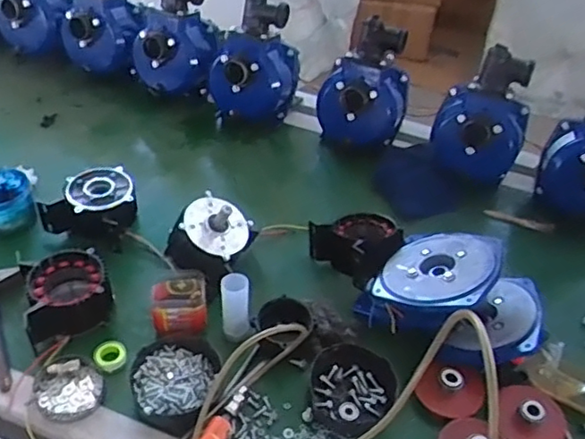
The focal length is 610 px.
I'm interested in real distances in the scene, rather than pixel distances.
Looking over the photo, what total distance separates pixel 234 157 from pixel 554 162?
0.773 metres

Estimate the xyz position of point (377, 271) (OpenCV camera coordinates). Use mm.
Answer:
(155, 94, 1104)

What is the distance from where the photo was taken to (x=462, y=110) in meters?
1.426

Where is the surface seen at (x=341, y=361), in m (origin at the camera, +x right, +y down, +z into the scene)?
(0.085, 0.247, 1.059)

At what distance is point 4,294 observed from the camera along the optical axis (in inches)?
42.79

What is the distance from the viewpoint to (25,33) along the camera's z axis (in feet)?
5.365

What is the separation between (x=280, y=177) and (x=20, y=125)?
0.664 m

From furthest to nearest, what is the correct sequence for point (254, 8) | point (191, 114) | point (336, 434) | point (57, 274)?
1. point (191, 114)
2. point (254, 8)
3. point (57, 274)
4. point (336, 434)

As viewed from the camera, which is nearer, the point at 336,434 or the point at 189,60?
the point at 336,434

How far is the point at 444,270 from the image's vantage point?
3.472 feet

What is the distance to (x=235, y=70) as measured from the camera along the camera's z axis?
1.462m

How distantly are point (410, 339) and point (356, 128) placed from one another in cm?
60.2

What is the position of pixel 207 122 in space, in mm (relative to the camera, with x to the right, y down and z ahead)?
(-233, -269, 1685)

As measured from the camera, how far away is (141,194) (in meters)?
1.579

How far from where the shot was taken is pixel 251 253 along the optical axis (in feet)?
4.309

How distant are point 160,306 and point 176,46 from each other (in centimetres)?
76.8

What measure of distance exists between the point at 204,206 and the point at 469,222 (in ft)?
2.132

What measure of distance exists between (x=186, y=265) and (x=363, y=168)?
539 mm

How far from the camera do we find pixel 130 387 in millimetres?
979

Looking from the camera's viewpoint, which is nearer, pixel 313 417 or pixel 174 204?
pixel 313 417

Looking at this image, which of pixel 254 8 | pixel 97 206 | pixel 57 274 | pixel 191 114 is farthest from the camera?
pixel 191 114

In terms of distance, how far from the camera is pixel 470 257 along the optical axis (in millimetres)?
1027

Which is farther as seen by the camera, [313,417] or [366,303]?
[366,303]
